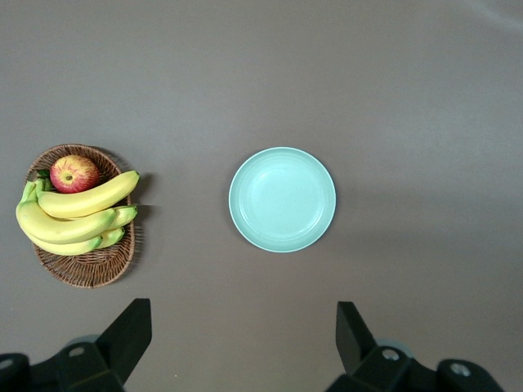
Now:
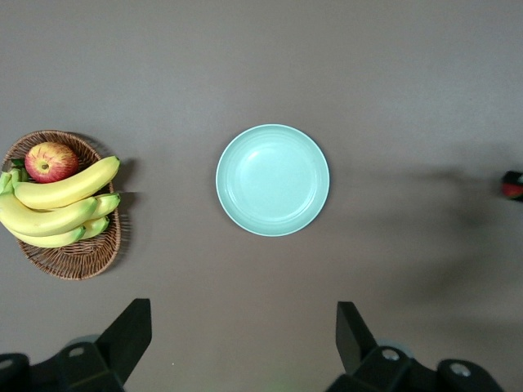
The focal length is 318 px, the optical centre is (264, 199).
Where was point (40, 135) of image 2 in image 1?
[65, 149]
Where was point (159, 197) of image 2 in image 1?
[173, 211]
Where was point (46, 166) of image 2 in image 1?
[70, 177]
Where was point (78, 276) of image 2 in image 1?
[90, 284]
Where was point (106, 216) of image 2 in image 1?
[122, 227]
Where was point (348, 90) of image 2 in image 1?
[355, 118]
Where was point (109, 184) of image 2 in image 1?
[127, 197]
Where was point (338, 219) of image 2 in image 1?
[342, 238]
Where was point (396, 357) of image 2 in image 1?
on the gripper
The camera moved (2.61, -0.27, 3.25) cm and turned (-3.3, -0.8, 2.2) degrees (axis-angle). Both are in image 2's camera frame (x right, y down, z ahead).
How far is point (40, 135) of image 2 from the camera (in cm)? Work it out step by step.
Same point in image 1: (65, 149)
Lens distortion: small
Without the rotation = (65, 149) rotated by (3.3, 0.8, -2.2) degrees = (67, 138)
Parallax in x = 67 - 40 = 27 px
Pixels from centre = 67 - 264 = -197 px
Depth = (focal length * move right - pixels from centre * move ahead) / parallax = (318 * 2.61 - (-197) * 3.25) / 27 = (829.98 - (-640.25)) / 27 = 1470.23 / 27 = 54.5 cm
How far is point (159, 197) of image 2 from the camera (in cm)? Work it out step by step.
Same point in image 1: (173, 211)
Lens distortion: small
Without the rotation = (173, 211) rotated by (3.3, 0.8, -2.2) degrees = (178, 196)
Parallax in x = 178 - 159 = 19 px
Pixels from centre = 178 - 264 = -86 px
Depth = (focal length * move right - pixels from centre * move ahead) / parallax = (318 * 2.61 - (-86) * 3.25) / 19 = (829.98 - (-279.5)) / 19 = 1109.48 / 19 = 58.4 cm
